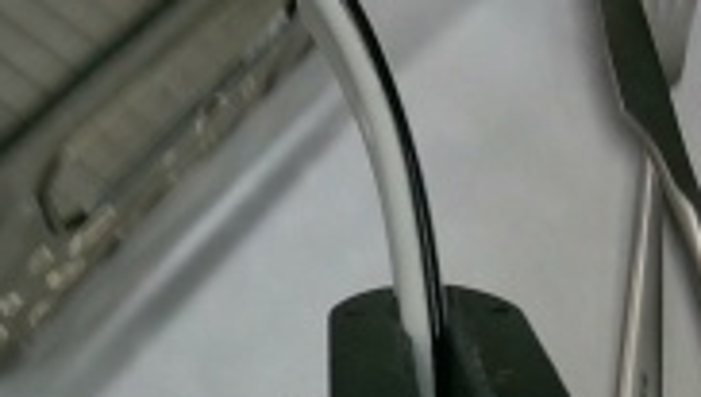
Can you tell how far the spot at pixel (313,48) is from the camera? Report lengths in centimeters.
24.5 centimeters

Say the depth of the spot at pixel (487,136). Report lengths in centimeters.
24.9 centimeters

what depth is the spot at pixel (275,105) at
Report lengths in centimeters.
24.1 centimeters

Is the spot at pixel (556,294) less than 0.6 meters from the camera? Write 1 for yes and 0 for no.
1

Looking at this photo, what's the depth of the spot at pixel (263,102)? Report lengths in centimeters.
24.1 centimeters

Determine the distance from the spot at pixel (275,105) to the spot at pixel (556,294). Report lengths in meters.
0.095 meters

